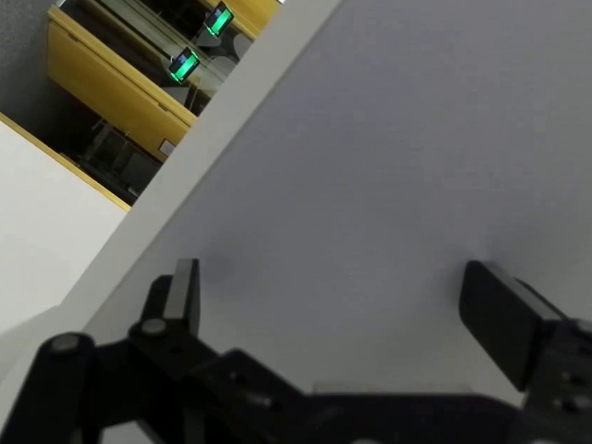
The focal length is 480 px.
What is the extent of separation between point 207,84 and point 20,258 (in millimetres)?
3662

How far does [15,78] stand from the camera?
14.069 ft

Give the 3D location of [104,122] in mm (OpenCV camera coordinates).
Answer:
(-2630, -1369, 6347)

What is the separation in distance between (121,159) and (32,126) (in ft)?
3.91

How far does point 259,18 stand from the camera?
4.66 metres

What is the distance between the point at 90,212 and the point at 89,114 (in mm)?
5652

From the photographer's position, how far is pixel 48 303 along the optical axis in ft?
4.20

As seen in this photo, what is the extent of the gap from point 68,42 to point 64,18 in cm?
24.3

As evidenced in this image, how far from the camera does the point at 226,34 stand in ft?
15.14

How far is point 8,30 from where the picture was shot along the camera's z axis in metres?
3.53

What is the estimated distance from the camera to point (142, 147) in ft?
18.92

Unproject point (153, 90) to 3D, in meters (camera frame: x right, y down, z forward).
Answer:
(-1.399, -1.299, 4.600)

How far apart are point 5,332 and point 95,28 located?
418.8 centimetres

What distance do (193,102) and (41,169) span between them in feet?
12.24

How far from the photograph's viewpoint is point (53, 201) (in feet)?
4.18

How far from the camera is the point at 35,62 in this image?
176.72 inches

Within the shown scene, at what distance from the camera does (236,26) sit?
180.93 inches

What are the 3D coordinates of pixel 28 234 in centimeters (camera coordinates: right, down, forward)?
(-73.8, 3.6, 125.6)
